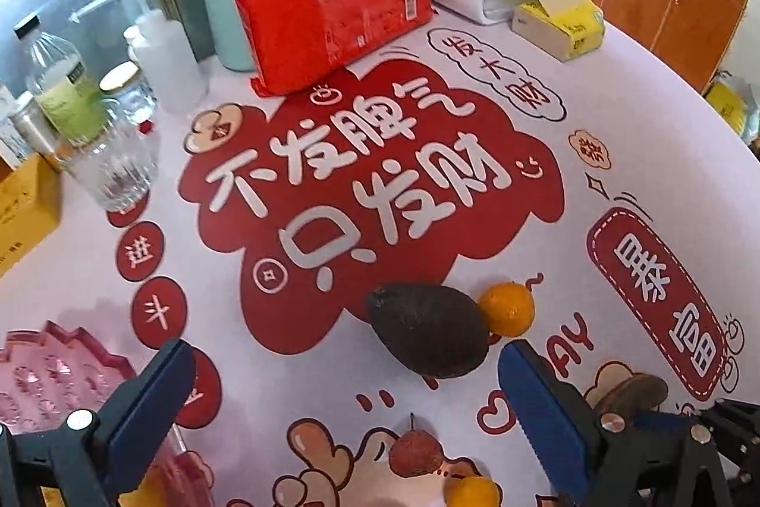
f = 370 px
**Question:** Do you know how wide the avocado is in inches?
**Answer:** 2.8 inches

